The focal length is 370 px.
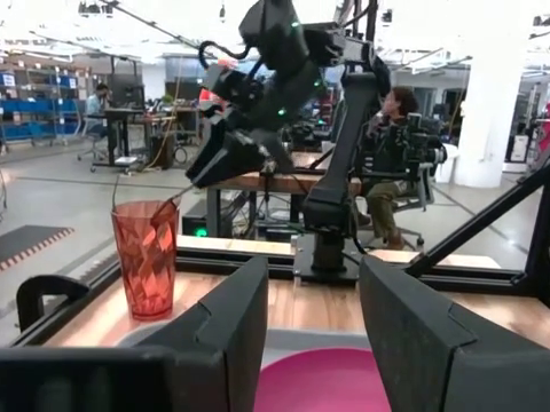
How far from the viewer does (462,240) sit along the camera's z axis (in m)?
0.605

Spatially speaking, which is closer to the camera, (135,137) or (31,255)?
(31,255)

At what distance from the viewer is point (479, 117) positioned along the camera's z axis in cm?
447.1

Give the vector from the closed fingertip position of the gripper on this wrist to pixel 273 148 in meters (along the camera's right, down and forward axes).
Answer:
(-0.014, -0.083, 0.298)

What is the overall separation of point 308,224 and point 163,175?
15.459 ft

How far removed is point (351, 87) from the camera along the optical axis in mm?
685

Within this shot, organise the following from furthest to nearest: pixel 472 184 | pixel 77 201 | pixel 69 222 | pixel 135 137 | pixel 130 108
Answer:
1. pixel 135 137
2. pixel 130 108
3. pixel 472 184
4. pixel 77 201
5. pixel 69 222

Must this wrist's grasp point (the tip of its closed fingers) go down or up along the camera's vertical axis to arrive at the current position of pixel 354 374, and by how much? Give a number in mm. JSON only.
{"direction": "down", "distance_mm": 175}

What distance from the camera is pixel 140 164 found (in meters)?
5.367

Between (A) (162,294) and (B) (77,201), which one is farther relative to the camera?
(B) (77,201)

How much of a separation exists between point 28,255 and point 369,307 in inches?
126.38

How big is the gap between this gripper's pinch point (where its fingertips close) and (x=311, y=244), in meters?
0.654

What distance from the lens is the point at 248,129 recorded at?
44.8 cm

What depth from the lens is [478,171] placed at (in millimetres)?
4574

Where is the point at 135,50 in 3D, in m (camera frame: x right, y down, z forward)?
(-1.905, -2.130, 5.129)

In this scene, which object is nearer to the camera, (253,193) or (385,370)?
(385,370)

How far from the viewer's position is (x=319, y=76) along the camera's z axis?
1.563 ft

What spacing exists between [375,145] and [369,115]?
109.8cm

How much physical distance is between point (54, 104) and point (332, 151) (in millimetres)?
5721

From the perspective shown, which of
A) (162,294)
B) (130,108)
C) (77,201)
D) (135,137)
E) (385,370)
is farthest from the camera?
(135,137)

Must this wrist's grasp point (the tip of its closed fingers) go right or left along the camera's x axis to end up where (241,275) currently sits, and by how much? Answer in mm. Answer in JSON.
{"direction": "left", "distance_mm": 21}

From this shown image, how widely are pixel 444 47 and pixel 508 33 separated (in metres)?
0.712

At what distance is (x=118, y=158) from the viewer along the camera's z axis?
545.1 cm

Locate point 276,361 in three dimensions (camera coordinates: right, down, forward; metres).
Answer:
(0.002, 0.172, 0.410)

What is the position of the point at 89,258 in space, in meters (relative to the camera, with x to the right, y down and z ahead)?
(-1.340, 0.379, 2.711)

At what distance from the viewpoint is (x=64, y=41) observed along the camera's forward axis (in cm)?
499.2

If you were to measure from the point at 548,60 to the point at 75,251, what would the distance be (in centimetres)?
607.6
